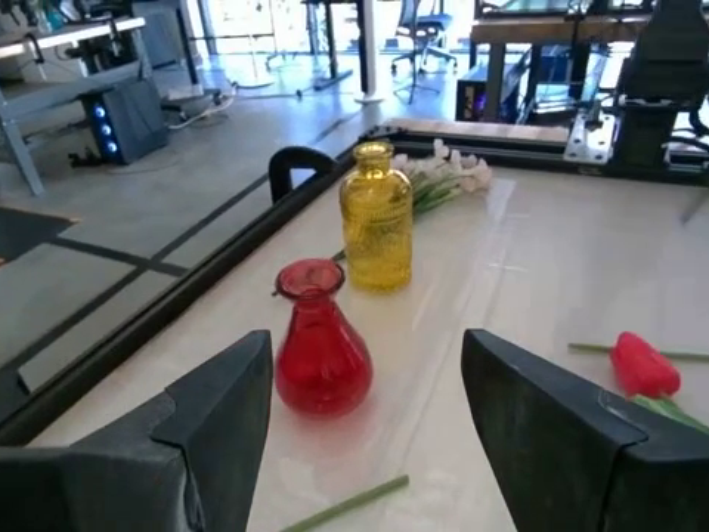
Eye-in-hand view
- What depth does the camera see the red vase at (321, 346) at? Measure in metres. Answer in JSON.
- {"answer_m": 0.295}
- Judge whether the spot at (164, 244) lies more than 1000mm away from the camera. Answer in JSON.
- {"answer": true}
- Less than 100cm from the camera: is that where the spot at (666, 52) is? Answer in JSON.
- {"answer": true}
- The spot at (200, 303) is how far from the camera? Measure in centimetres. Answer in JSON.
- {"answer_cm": 45.6}
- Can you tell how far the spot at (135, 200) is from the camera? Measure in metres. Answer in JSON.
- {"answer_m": 2.687}
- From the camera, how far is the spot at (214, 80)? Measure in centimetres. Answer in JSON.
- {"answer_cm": 443.5}
